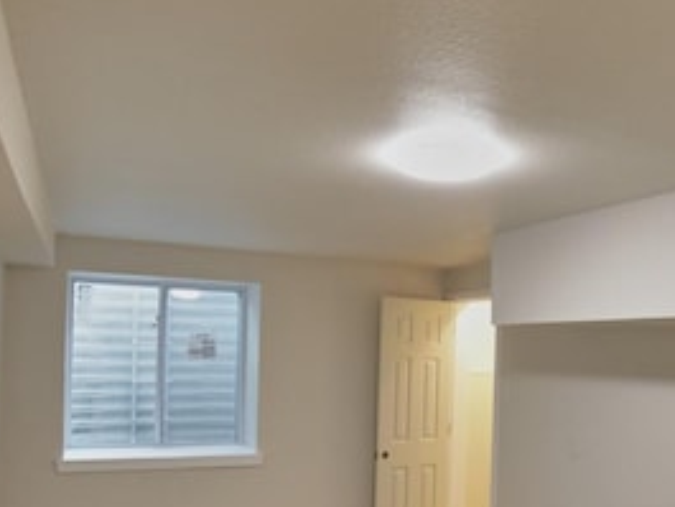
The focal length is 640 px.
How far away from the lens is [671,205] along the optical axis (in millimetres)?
2594

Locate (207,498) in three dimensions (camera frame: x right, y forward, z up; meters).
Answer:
(-0.85, 4.30, -1.67)

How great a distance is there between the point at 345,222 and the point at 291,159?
110cm

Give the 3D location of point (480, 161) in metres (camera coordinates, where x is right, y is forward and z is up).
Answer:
(0.52, 2.27, 0.31)

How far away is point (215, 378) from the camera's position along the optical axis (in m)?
4.79

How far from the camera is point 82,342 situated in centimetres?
458

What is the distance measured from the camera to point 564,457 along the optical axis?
359 centimetres

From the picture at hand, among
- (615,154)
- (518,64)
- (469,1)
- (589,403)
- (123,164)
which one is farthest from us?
(589,403)

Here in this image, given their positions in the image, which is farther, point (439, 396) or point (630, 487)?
point (439, 396)

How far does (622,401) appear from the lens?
323cm

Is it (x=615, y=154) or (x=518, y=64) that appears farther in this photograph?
(x=615, y=154)

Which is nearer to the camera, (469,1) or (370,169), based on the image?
(469,1)

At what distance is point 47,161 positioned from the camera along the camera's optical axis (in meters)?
2.63

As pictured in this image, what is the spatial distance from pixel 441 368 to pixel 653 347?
6.54 feet

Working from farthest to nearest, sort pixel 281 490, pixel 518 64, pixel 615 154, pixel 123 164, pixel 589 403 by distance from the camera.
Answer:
1. pixel 281 490
2. pixel 589 403
3. pixel 123 164
4. pixel 615 154
5. pixel 518 64

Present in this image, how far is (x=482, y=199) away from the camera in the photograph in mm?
2879

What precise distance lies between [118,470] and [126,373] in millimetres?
725

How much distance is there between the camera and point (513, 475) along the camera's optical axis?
13.2 ft

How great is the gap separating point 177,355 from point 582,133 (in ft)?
11.6

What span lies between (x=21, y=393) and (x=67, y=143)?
2323 millimetres

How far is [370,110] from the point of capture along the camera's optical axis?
73.9 inches

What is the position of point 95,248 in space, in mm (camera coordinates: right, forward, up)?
(-1490, 4343, -9)

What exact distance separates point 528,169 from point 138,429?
344cm
